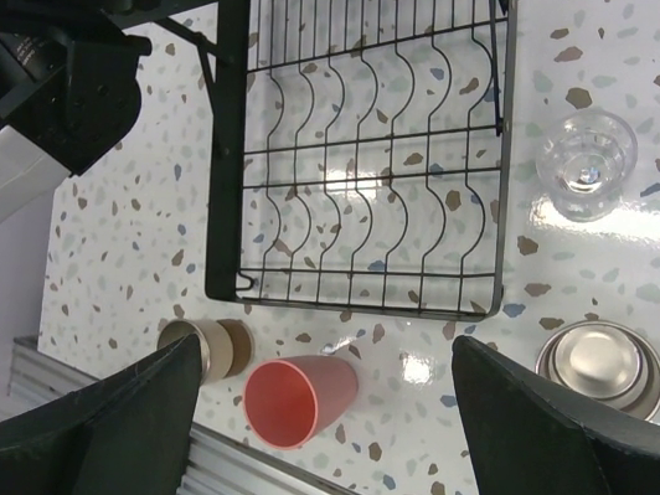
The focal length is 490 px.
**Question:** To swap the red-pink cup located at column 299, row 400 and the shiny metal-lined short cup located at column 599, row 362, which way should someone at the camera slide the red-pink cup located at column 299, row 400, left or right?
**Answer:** right

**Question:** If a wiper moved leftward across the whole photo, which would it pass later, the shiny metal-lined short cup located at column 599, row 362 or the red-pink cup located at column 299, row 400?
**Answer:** the red-pink cup

